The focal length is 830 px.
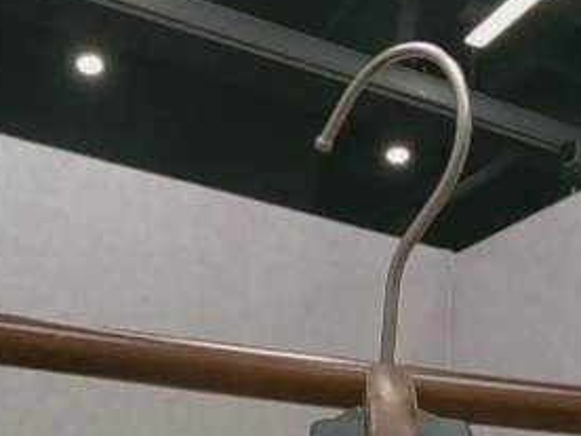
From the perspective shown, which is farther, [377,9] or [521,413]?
[377,9]

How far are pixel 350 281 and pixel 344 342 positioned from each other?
19.0 cm

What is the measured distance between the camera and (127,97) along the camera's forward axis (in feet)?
12.935

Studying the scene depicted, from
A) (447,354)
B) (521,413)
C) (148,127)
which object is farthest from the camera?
(148,127)

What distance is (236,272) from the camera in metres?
2.250

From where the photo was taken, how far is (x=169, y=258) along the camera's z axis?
2203 mm

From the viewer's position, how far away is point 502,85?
4.713 m

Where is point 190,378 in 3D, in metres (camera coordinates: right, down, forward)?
(-0.047, 0.076, 0.393)

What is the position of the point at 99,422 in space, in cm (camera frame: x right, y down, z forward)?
(-45.7, 49.3, 200.2)

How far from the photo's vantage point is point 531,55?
4424 mm

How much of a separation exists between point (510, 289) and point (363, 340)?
43.2cm

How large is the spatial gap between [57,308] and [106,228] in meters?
0.246

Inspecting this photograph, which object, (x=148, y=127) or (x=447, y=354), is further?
(x=148, y=127)

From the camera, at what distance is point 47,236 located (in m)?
2.118

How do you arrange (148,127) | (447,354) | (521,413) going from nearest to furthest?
(521,413), (447,354), (148,127)

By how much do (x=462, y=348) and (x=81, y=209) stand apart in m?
1.116

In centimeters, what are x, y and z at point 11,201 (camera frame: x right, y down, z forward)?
(-69.8, -4.2, 212.0)

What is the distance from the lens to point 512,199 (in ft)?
16.213

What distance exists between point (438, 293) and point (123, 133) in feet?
6.684

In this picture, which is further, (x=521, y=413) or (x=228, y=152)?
(x=228, y=152)

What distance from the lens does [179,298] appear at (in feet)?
7.140

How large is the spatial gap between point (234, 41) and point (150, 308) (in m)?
2.028

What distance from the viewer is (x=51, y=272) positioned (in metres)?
2.091
